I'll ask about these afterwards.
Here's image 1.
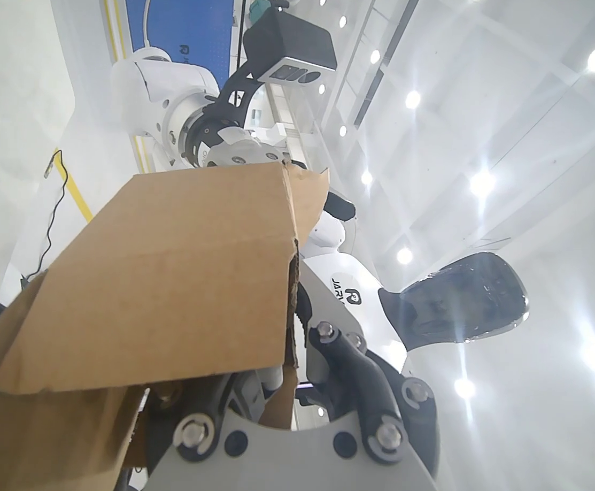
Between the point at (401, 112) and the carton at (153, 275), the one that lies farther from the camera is the point at (401, 112).
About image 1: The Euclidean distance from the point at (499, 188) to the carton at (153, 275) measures 464 centimetres.
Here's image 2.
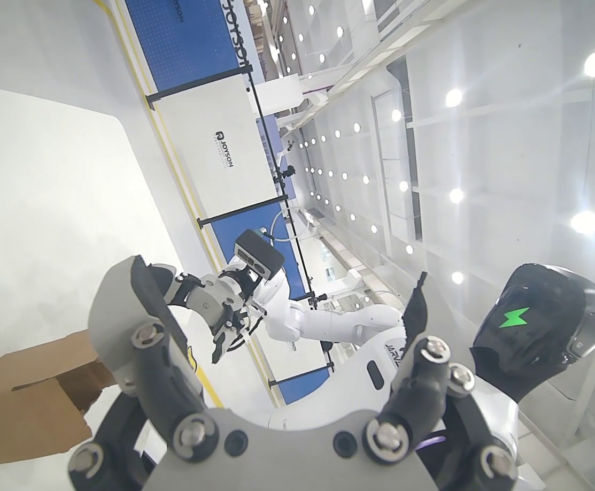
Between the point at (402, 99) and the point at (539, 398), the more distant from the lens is the point at (402, 99).
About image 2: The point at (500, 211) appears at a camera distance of 409 centimetres.
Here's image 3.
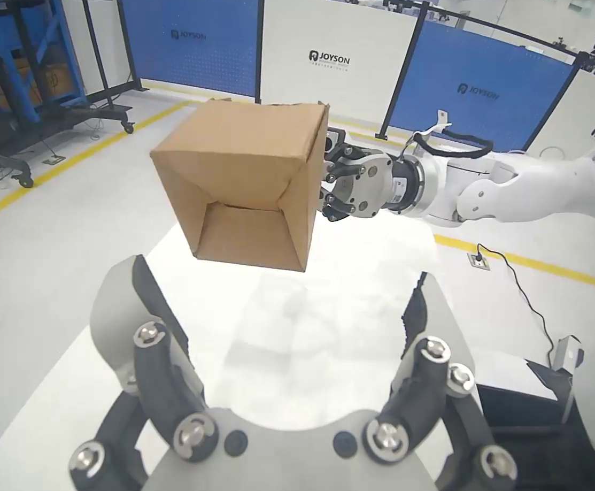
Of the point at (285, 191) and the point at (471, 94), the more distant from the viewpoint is the point at (471, 94).
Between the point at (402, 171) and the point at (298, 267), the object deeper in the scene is the point at (402, 171).
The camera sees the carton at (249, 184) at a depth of 14 centimetres.
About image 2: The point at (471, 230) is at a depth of 463 centimetres.
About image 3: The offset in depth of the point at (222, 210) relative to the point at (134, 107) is -246 centimetres.
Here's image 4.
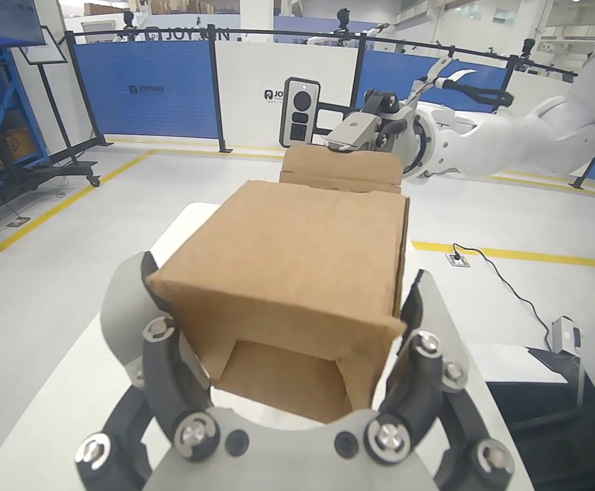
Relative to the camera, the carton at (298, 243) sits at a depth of 10 centimetres.
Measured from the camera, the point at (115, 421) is 7 centimetres away.
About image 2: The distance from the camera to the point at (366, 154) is 668 centimetres.
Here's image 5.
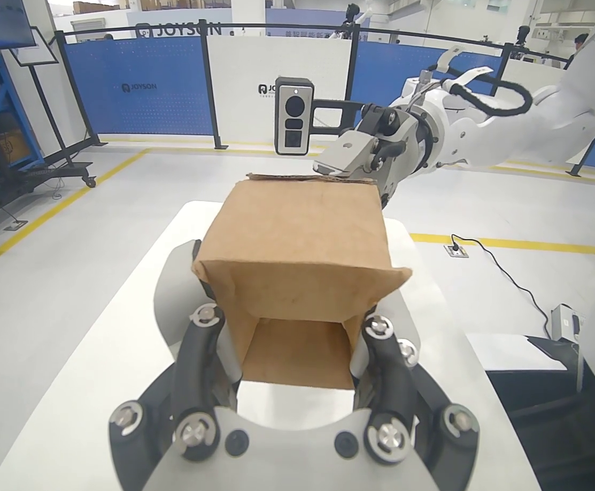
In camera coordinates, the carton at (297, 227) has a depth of 10 centimetres.
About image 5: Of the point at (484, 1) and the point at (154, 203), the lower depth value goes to the point at (154, 203).
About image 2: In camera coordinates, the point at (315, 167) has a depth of 768 centimetres.
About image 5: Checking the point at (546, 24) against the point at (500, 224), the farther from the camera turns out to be the point at (546, 24).
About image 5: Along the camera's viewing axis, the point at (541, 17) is 358 centimetres out.
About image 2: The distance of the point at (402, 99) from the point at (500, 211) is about 295 centimetres.
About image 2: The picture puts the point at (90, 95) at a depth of 165 centimetres.
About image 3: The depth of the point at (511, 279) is 152 centimetres.
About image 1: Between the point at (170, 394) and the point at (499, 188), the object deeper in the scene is the point at (499, 188).
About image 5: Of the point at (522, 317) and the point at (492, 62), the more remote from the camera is the point at (492, 62).
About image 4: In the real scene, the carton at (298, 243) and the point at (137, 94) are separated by 357 centimetres, point to point.
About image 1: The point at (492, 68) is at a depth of 352 centimetres.
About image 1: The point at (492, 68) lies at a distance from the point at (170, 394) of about 508 centimetres.
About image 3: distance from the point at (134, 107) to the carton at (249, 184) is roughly 329 centimetres
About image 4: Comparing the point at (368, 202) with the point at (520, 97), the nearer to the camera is the point at (368, 202).
